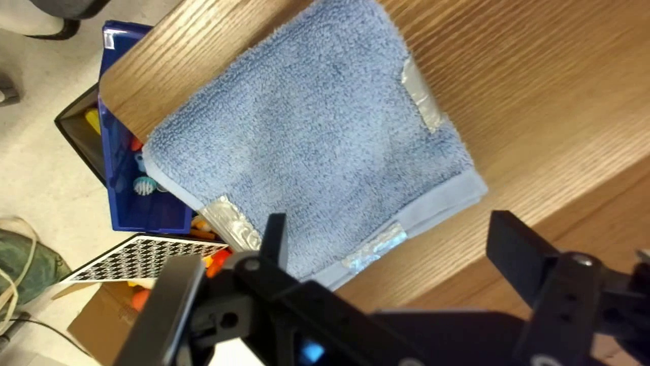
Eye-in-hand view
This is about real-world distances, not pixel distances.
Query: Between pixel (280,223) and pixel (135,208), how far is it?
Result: 67.2 centimeters
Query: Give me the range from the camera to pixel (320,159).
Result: 24.7 centimeters
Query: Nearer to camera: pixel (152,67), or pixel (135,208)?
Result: pixel (152,67)
